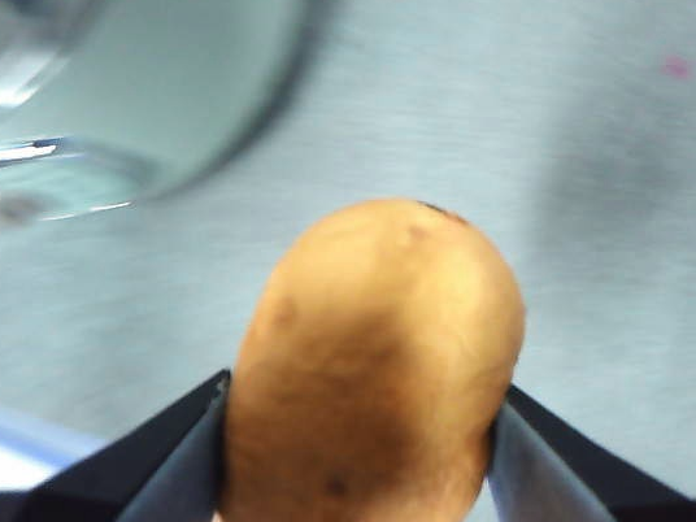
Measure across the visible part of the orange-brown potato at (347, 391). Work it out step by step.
Actual span ≈ 4.7 cm
Edges: (238, 361), (487, 431)
Span in the image = √((487 - 238)² + (431 - 361)²) = 259 px
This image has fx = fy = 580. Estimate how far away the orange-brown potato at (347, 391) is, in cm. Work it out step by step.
Distance = focal length · actual span / span in the image = 580 · 4.7 / 259 = 10.5 cm
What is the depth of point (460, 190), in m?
0.299
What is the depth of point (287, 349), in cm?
10.0
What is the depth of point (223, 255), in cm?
33.9
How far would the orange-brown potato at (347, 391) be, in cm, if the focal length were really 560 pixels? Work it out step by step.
Distance = focal length · actual span / span in the image = 560 · 4.7 / 259 = 10.2 cm
